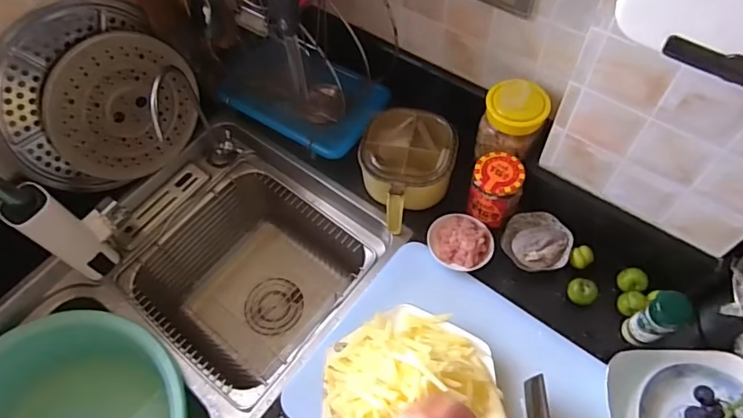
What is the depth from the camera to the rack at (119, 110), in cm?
76.7
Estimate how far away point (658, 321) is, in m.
0.59
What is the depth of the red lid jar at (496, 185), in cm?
70.6
